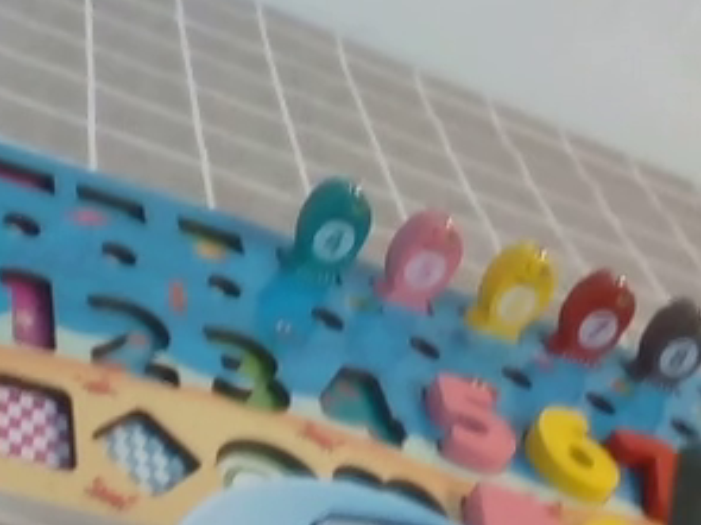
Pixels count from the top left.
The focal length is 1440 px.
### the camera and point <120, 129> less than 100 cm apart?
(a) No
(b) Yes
b

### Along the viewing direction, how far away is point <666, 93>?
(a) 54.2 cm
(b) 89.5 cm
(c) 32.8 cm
b

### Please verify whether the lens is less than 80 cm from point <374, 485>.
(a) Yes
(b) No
a

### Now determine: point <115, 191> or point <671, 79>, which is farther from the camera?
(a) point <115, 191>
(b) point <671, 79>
b

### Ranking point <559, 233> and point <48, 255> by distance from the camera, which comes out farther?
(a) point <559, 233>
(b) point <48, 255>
a

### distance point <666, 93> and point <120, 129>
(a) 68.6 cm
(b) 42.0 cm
b

